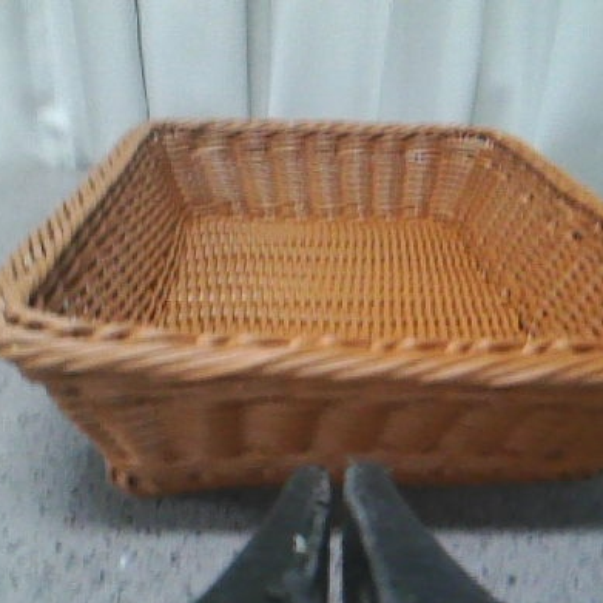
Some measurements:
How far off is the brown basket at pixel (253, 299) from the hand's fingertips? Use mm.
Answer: 263 mm
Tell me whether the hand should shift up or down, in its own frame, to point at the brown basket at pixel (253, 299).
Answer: down
